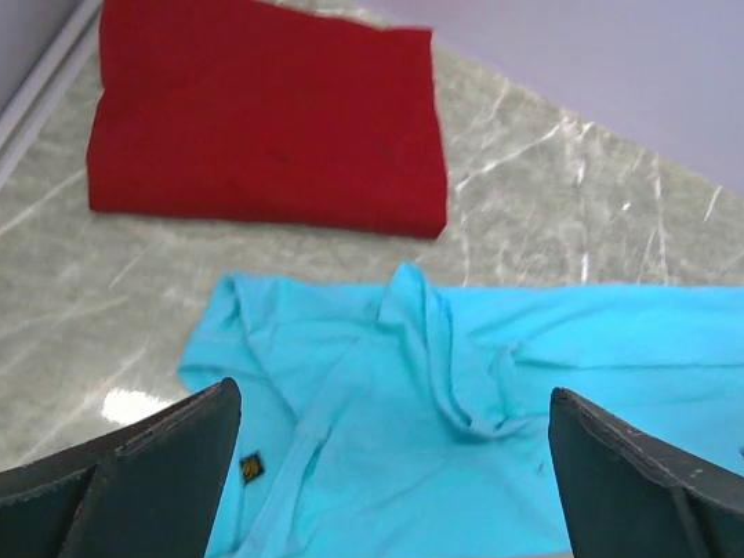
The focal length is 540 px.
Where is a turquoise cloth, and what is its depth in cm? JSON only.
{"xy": [398, 397], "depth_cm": 41.5}
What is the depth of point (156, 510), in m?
0.10
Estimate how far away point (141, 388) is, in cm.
36.6
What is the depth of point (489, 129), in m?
0.54
